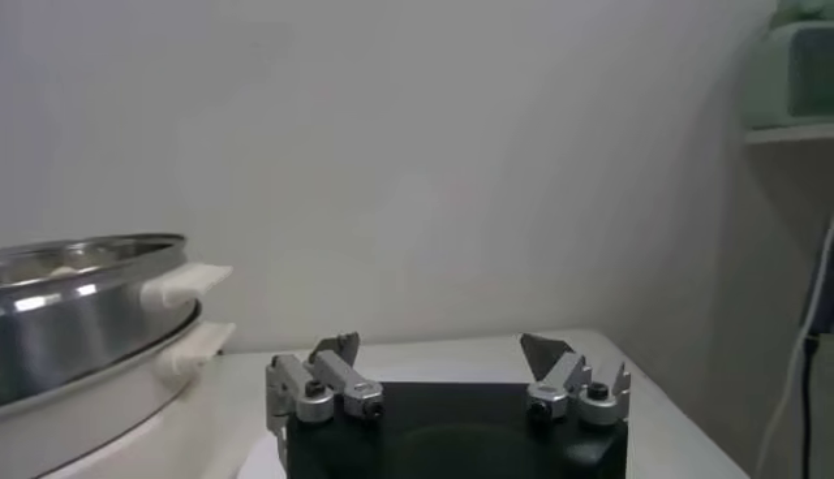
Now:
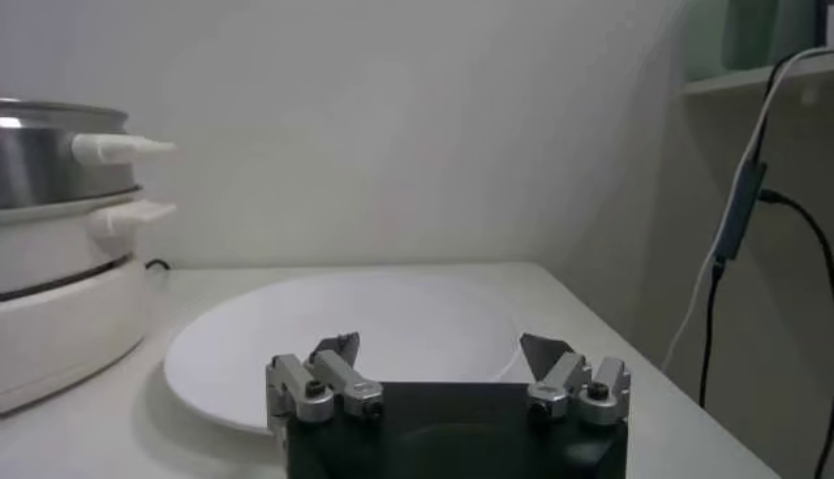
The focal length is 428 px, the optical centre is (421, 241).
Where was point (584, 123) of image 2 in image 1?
[638, 182]
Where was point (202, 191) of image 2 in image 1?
[255, 279]
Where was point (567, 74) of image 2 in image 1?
[616, 135]
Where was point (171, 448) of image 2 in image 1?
out of view
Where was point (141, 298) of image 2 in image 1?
[206, 419]
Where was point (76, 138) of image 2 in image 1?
[143, 289]
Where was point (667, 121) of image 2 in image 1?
[730, 173]
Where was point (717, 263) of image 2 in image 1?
[810, 337]
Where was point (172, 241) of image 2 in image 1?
hidden
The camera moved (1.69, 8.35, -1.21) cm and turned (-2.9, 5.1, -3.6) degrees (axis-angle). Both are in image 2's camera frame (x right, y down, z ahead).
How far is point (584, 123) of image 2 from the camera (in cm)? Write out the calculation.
Match in image 1: (638, 182)
Lens distortion: small
Without the rotation = (638, 182) rotated by (2.9, -5.1, 3.6) degrees = (597, 175)
Parallax in y = 175 − 123 = 52 px
Pixels from centre = 175 − 241 = -66 px
Depth = (focal length × move down − pixels from centre × move ahead) ÷ parallax = (428 × 8.35 − (-66) × (-1.21)) ÷ 52 = (3573.8 − 79.86) ÷ 52 = 3493.94 ÷ 52 = 67.2 cm
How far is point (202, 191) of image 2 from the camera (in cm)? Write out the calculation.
Match in image 1: (255, 279)
Lens distortion: small
Without the rotation = (255, 279) rotated by (2.9, -5.1, 3.6) degrees = (209, 246)
Parallax in y = 246 − 191 = 55 px
Pixels from centre = 246 − 241 = 5 px
Depth = (focal length × move down − pixels from centre × move ahead) ÷ parallax = (428 × 8.35 − 5 × (-1.21)) ÷ 55 = (3573.8 − (-6.05)) ÷ 55 = 3579.85 ÷ 55 = 65.1 cm
